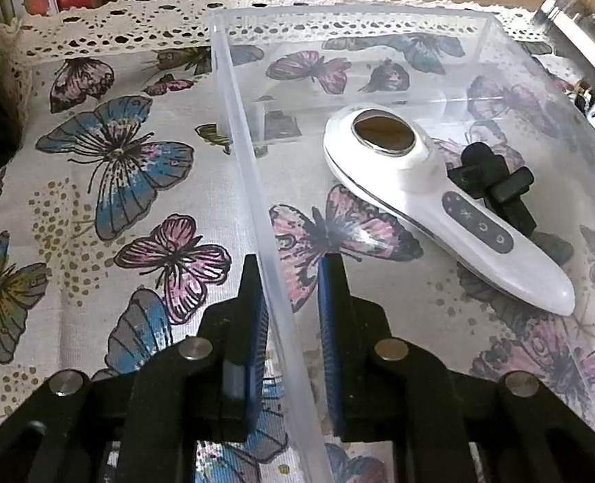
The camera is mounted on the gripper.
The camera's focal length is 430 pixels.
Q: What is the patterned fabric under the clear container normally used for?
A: Covering a table
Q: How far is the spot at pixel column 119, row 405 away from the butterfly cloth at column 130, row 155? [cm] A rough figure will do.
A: 17 cm.
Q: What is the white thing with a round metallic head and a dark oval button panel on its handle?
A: A handheld electronic device, possibly a facial massager
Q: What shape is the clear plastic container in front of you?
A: It is a rectangular, open-topped box.
